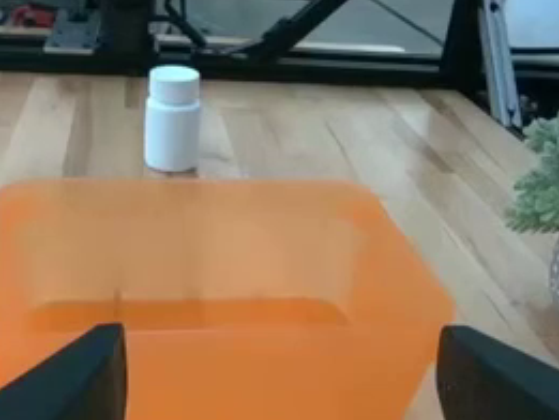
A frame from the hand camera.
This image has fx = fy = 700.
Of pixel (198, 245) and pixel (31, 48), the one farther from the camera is pixel (31, 48).
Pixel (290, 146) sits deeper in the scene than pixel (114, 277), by twenty-three centimetres.
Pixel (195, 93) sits fifty-one centimetres from the camera.
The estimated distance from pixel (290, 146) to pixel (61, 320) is thirty centimetres.
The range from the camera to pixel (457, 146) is sixty-three centimetres.
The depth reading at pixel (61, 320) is thirty-four centimetres.
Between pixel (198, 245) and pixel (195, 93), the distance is eighteen centimetres.
